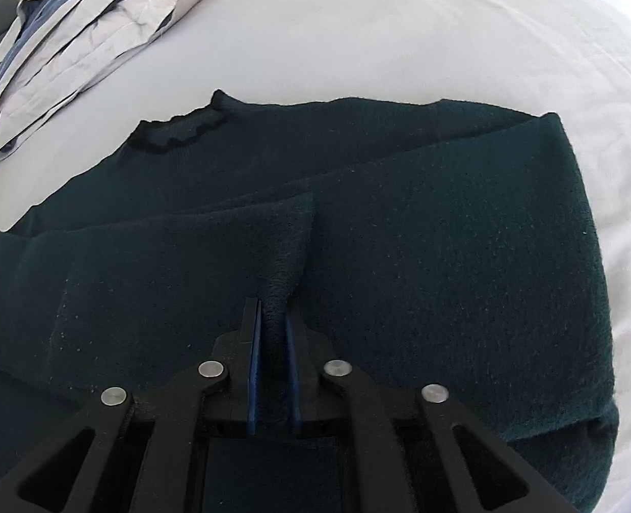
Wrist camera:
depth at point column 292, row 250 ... 135 millimeters.
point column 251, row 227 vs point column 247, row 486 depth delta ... 44 millimeters.
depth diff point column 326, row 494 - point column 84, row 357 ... -36 millimeters.
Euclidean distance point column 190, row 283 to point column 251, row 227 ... 39 millimeters.
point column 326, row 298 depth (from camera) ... 127 millimeters.
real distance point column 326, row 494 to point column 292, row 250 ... 101 millimeters.
